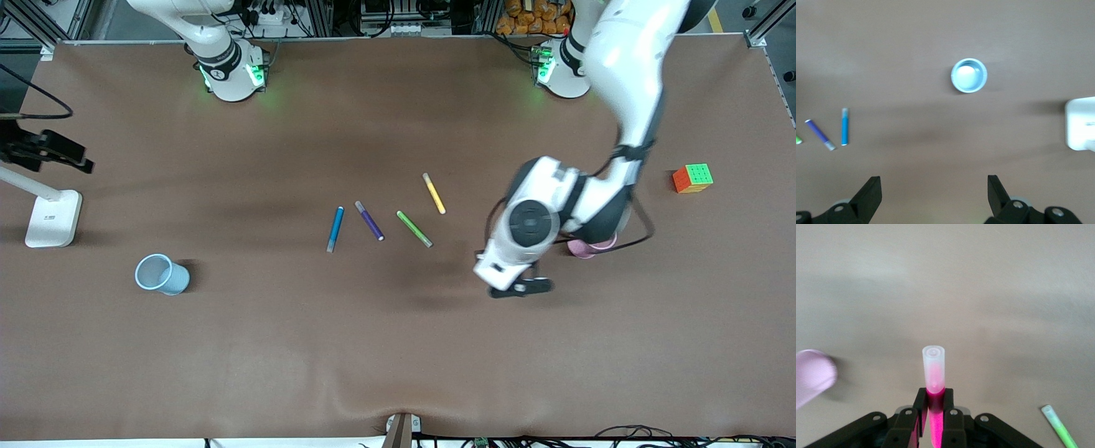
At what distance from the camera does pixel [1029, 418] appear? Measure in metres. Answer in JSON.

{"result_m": 0.305}

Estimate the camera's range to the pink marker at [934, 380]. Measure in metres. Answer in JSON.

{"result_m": 0.136}

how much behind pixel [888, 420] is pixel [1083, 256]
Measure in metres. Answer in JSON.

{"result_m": 0.117}

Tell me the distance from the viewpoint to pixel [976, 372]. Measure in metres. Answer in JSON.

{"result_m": 0.296}

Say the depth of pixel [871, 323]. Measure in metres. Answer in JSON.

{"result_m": 0.295}

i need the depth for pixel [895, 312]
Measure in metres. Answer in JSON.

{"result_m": 0.286}

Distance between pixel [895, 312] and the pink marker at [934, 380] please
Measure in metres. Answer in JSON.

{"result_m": 0.181}

